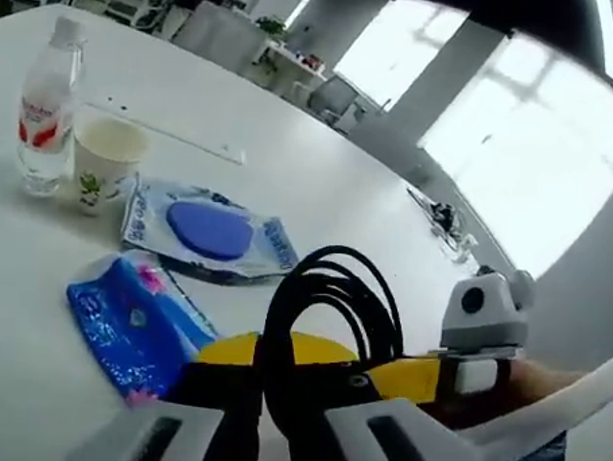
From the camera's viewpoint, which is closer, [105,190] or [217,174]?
[105,190]

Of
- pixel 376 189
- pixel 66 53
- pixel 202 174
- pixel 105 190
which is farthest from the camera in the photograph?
pixel 376 189

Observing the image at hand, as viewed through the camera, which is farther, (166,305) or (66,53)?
(166,305)

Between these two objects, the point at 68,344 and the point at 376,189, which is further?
the point at 376,189

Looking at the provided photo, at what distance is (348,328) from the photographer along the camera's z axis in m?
0.376

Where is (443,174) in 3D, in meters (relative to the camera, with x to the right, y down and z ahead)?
(1.252, -0.476, 2.327)

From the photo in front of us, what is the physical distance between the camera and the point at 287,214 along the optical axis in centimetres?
46.8

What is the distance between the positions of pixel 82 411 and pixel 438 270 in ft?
2.998

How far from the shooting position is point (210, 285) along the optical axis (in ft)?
0.922

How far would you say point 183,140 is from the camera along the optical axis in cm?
41.6

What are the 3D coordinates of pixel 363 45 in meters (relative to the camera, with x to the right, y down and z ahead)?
(0.933, -2.745, 3.576)

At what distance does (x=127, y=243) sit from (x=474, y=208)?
2.444 metres

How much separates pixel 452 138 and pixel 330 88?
1.378m

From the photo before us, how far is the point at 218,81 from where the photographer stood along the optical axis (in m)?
0.717

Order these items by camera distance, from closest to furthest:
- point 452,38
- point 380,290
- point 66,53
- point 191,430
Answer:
point 191,430, point 66,53, point 380,290, point 452,38

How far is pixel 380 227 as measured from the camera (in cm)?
71.6

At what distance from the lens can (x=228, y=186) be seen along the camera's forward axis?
0.414m

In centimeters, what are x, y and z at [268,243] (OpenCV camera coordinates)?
(-4.9, 1.7, 37.0)

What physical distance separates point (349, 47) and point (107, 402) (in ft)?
15.723

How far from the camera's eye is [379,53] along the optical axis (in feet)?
10.831

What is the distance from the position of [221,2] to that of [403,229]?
244.8 centimetres

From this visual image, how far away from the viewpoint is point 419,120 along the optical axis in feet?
8.562

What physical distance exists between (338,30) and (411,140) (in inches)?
118.28
